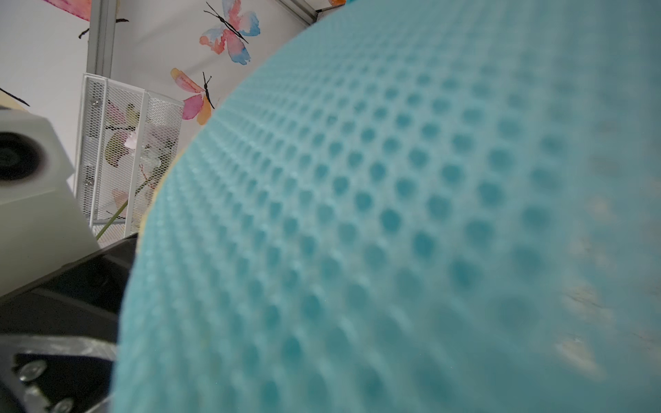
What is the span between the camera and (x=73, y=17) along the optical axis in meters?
0.393

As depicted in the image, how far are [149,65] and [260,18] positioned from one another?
0.899 feet

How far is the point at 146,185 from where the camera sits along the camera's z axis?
0.399m

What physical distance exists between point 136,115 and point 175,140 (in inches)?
2.72

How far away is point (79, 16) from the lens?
1.299 feet

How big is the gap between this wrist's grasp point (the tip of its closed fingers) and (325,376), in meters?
0.060

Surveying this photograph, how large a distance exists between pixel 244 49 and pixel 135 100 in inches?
11.91

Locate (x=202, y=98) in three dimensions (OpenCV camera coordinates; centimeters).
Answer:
(-31.3, -23.9, 55.6)

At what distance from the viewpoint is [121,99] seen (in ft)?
1.239

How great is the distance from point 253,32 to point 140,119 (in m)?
0.363

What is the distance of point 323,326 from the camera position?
0.045 metres

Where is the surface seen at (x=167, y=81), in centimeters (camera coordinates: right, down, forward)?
(-35.9, -25.2, 50.3)

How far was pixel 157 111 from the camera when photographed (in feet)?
1.249

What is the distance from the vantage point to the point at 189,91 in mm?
534

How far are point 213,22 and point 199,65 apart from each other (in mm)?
93

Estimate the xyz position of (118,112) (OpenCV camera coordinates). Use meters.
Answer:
(-0.365, -0.147, 0.394)

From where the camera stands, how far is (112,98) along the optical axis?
1.247 ft

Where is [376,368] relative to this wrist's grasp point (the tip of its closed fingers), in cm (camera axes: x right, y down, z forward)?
(0.7, -2.5, -5.6)

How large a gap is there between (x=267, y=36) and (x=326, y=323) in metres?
0.717

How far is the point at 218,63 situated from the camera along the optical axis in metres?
0.553
